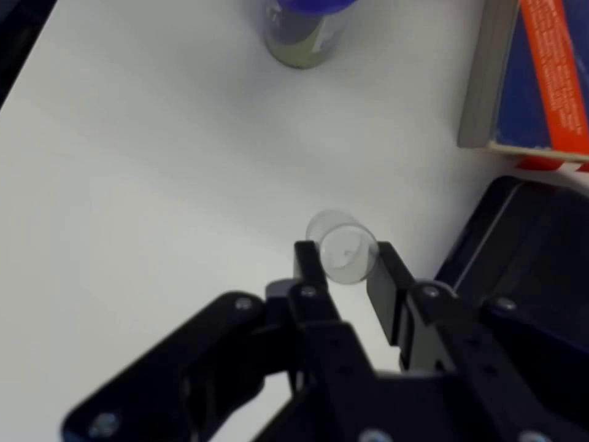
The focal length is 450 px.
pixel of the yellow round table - No yellow round table in view
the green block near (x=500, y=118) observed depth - Not visible
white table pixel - (x=109, y=202)
